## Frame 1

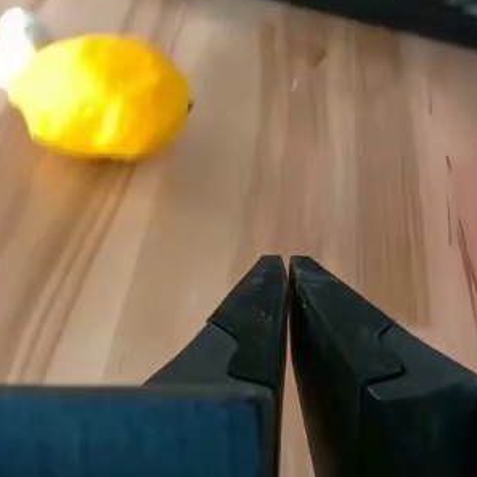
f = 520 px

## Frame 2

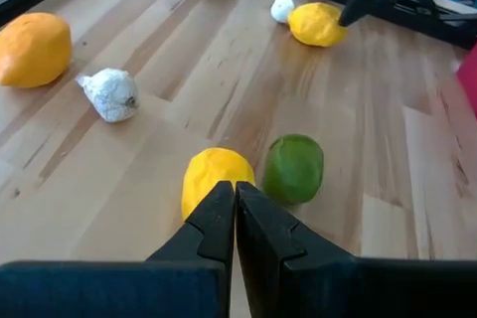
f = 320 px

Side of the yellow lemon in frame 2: right.
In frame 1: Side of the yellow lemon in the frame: left.
